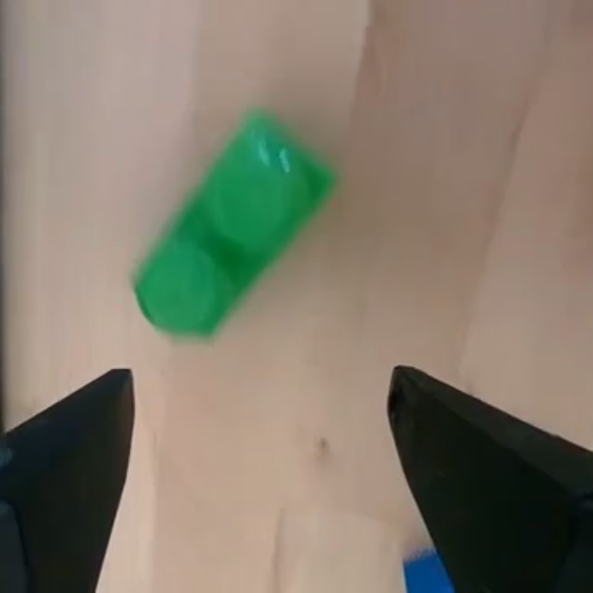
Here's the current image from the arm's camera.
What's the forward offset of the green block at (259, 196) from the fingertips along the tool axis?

3.5 cm

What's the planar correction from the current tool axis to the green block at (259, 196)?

left by 0.1 cm and up by 3.5 cm

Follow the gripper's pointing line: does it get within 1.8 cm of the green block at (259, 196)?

no

